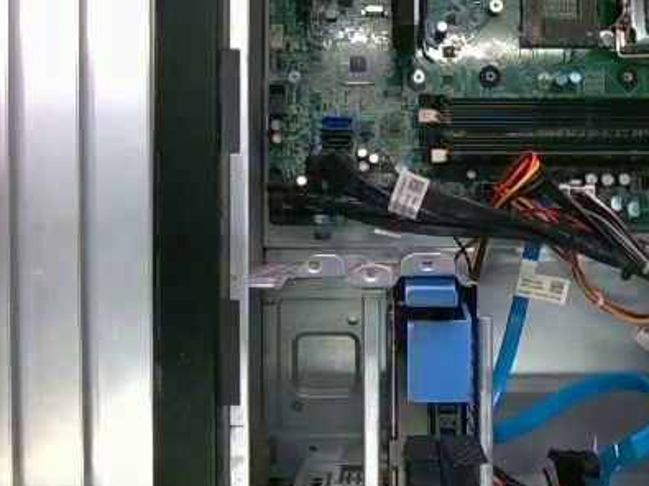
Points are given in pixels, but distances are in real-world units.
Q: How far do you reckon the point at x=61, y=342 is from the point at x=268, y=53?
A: 20.0 cm
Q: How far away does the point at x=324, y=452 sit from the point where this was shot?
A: 36.7 cm
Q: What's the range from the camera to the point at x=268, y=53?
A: 35.2 cm
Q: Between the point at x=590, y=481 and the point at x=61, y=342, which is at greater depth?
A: the point at x=61, y=342
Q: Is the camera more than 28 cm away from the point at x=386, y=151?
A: yes
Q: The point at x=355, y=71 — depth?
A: 34.6 cm
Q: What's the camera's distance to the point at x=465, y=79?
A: 34.3 cm
